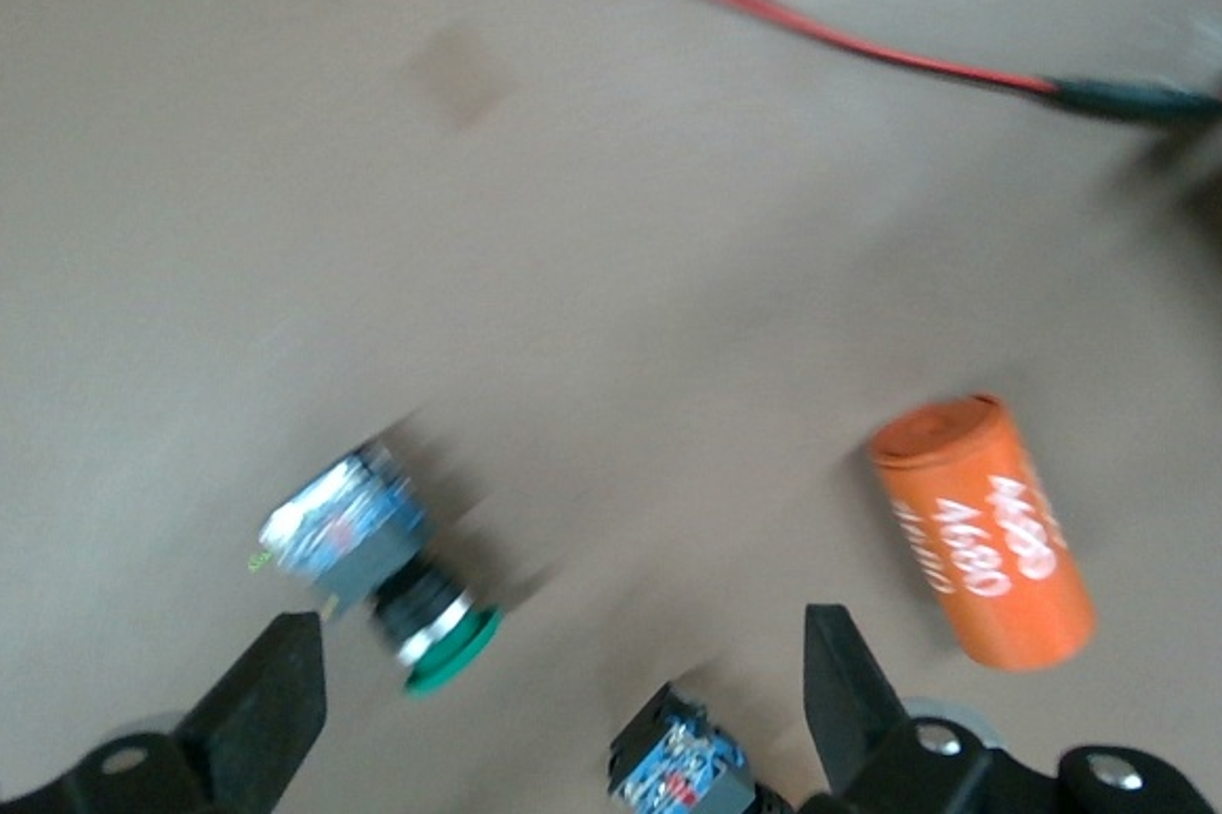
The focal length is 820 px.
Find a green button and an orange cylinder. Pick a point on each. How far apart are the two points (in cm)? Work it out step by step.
Green button: at (421, 600), depth ≈ 26.2 cm
Orange cylinder: at (987, 533), depth ≈ 25.0 cm
Gap in the image plane ≈ 17.9 cm
Depth gap = 26.2 − 25.0 = 1.2 cm
Total distance = √(gap in the image plane² + depth gap²) = √(17.9² + 1.2²) = 17.9 cm
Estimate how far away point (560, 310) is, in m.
0.28
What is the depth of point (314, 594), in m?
0.29
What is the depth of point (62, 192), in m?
0.27
